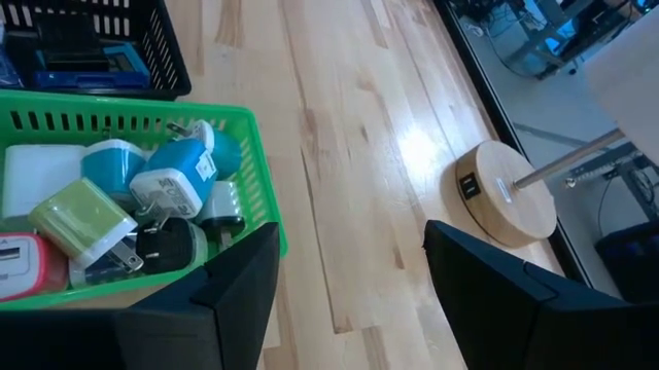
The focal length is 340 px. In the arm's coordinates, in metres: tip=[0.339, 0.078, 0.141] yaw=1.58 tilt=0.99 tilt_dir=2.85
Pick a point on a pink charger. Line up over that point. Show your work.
Pink charger: pixel (33, 261)
Going straight down, the gripper lands at: (249, 320)
Error right in the picture ≈ -0.111 m
Error up in the picture ≈ 0.005 m
Picture right, in the arm's axes = (cos(yaw), sin(yaw)) = (cos(1.58), sin(1.58)) = (-0.009, 1.000)
Picture up, in the arm's axes = (-sin(yaw), cos(yaw)) = (-1.000, -0.009)
Move = error right × picture right + error up × picture up = -0.111 × (-0.009, 1.000) + 0.005 × (-1.000, -0.009) = (-0.004, -0.111) m
Goal = tip + move = (0.339, 0.078) + (-0.004, -0.111) = (0.335, -0.033) m
Length of the move = √((-0.004)² + (-0.111)²) = 0.111 m
Lined up to begin with (within 0.02 m)? 0.111 ≥ 0.02, so no
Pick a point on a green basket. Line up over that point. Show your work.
Green basket: pixel (44, 118)
Going straight down, the gripper lands at: (249, 320)
Error right in the picture ≈ -0.140 m
Error up in the picture ≈ 0.086 m
Picture right, in the arm's axes = (cos(yaw), sin(yaw)) = (cos(1.58), sin(1.58)) = (-0.009, 1.000)
Picture up, in the arm's axes = (-sin(yaw), cos(yaw)) = (-1.000, -0.009)
Move = error right × picture right + error up × picture up = -0.140 × (-0.009, 1.000) + 0.086 × (-1.000, -0.009) = (-0.085, -0.141) m
Goal = tip + move = (0.339, 0.078) + (-0.085, -0.141) = (0.254, -0.063) m
Length of the move = √((-0.085)² + (-0.141)²) = 0.165 m
Lined up to begin with (within 0.02 m)? 0.165 ≥ 0.02, so no
